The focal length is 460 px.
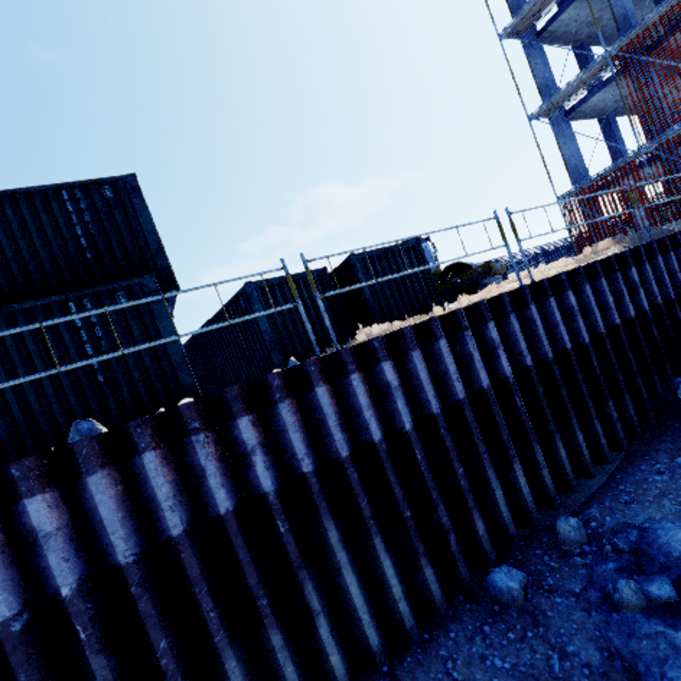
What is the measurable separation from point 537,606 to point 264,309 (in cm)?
860

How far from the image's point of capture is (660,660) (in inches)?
168

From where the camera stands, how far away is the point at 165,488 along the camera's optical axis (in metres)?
4.63

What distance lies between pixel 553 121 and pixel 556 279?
1944 cm

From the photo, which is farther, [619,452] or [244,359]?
[244,359]

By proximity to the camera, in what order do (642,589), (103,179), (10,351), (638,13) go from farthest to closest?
(638,13) > (103,179) > (10,351) > (642,589)

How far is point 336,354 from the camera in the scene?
581 centimetres

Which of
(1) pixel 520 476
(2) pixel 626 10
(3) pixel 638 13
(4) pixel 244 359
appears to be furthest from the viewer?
(3) pixel 638 13

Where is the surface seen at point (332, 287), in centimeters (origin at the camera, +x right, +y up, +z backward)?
(-18, 137, -1282)

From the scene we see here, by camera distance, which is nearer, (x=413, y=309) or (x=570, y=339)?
(x=570, y=339)

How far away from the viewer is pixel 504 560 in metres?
6.04

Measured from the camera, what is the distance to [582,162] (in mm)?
22957

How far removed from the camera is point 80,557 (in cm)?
429

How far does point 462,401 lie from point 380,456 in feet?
5.05

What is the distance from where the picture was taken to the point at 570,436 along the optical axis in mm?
7242

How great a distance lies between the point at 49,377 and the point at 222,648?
5.39 metres

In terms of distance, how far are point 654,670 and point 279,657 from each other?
386cm

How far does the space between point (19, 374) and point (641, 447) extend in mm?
10313

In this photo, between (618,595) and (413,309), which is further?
(413,309)

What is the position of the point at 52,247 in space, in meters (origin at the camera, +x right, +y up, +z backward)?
(-5.54, 1.74, -9.45)

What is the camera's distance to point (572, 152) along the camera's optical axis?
22.9m

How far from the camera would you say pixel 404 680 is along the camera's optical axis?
4.89 m

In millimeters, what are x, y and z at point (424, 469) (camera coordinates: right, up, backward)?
(1122, -1722, -5903)
